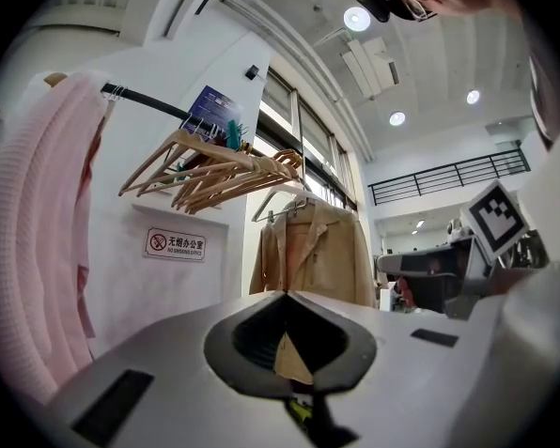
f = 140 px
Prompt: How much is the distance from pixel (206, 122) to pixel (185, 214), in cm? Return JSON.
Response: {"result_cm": 38.3}

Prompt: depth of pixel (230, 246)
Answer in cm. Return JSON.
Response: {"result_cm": 67.4}

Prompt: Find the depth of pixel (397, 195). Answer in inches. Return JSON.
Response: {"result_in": 144.7}

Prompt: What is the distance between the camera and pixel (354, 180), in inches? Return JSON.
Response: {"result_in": 146.2}

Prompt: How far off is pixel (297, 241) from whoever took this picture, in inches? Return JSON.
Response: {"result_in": 23.8}

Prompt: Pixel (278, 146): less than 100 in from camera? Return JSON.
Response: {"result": true}

